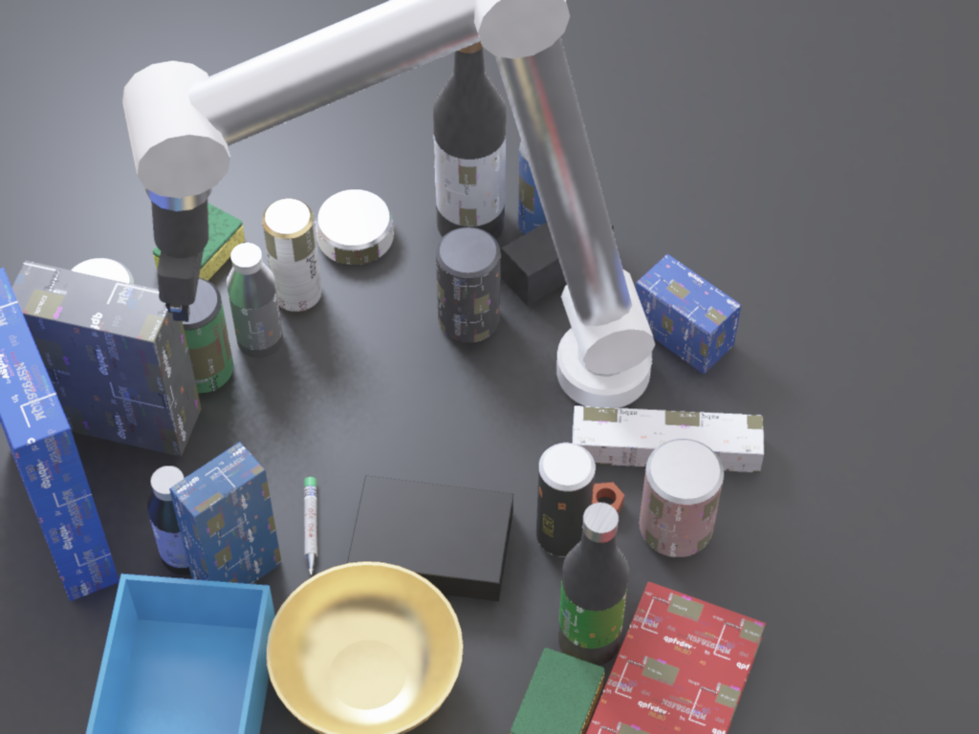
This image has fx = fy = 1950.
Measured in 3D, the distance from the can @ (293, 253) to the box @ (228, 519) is 0.34 m.
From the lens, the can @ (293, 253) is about 2.01 m away.
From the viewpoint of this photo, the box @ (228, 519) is 1.79 m away.
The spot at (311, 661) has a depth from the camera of 1.85 m.
